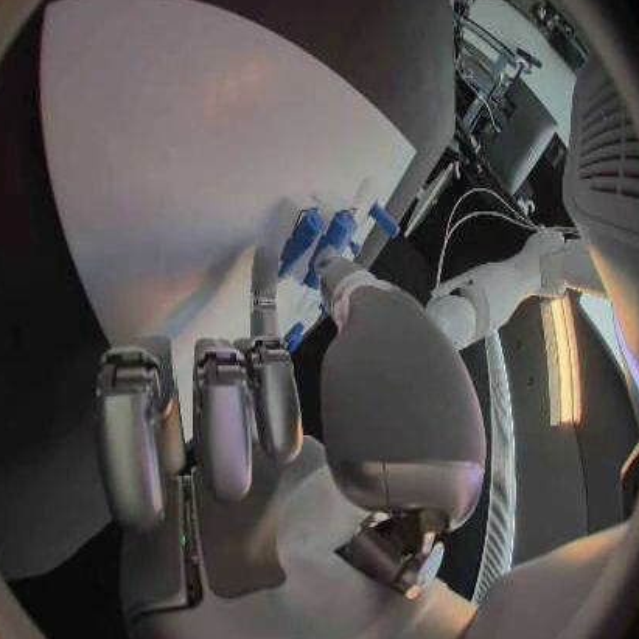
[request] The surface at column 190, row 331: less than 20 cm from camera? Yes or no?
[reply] yes
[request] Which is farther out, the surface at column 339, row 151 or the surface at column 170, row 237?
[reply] surface at column 339, row 151
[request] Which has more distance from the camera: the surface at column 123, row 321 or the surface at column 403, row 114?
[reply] surface at column 403, row 114
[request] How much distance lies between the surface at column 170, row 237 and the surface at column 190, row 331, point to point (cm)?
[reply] 6.4
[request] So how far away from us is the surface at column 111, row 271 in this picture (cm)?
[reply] 5.4
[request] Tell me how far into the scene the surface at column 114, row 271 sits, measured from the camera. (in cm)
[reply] 5.5
